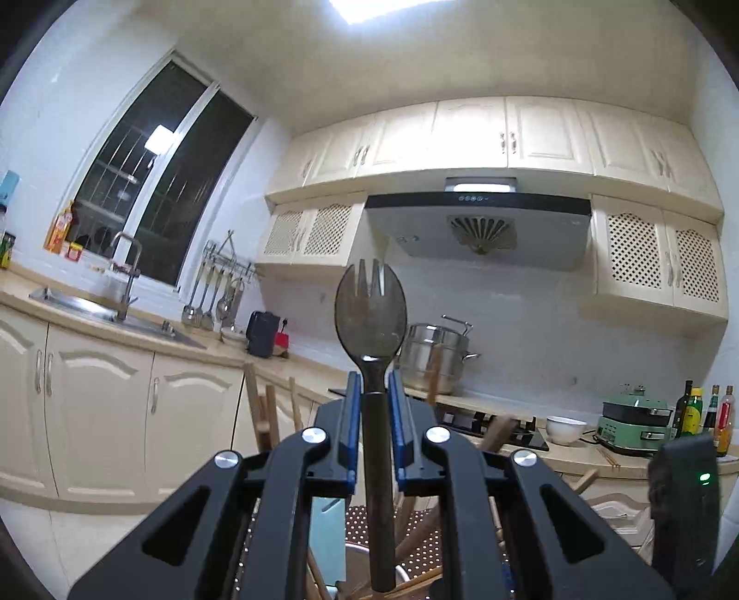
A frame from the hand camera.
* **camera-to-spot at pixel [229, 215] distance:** 1.47 m
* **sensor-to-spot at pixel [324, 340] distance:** 1.62 m
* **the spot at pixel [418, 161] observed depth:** 1.12 m
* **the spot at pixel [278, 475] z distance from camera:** 0.06 m
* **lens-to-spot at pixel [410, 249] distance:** 1.43 m
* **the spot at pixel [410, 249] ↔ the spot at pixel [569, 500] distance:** 1.44 m
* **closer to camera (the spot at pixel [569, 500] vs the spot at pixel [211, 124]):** The spot at pixel [569, 500]
